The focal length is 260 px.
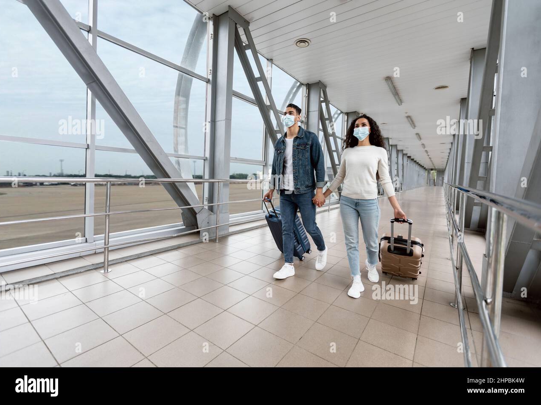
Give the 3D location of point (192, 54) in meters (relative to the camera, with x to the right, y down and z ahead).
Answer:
(-1.29, -2.47, 4.37)

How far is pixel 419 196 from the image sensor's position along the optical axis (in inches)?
563

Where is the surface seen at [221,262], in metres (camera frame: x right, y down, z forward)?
(-0.56, 0.69, 3.01)

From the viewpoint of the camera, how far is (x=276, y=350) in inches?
59.7

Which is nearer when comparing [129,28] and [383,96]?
[129,28]

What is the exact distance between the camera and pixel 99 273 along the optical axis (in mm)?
2578

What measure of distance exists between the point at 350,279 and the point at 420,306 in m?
0.64

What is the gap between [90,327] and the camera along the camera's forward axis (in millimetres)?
1686

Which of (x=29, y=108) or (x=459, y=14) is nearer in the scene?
(x=29, y=108)

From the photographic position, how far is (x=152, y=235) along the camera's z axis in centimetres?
378

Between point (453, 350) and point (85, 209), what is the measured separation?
370 centimetres

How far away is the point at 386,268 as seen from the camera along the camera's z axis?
2.62m

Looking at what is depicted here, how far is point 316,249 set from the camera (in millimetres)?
3570

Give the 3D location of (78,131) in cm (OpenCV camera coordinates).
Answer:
(-222, -82, 303)

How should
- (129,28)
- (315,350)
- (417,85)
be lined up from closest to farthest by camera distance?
1. (315,350)
2. (129,28)
3. (417,85)

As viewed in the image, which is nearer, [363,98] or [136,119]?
[136,119]

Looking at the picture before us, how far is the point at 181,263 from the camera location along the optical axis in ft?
9.71

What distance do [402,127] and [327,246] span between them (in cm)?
1053

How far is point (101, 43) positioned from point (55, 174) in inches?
66.8

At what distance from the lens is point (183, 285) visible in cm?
238

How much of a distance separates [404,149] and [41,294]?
21198mm

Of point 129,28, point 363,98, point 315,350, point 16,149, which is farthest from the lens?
point 363,98

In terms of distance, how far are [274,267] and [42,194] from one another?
74.4 feet
